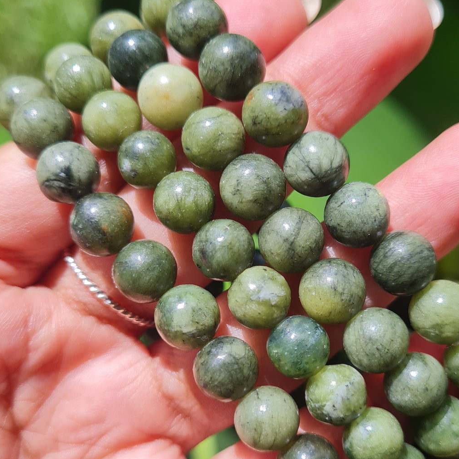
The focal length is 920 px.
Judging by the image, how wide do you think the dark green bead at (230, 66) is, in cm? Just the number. 1
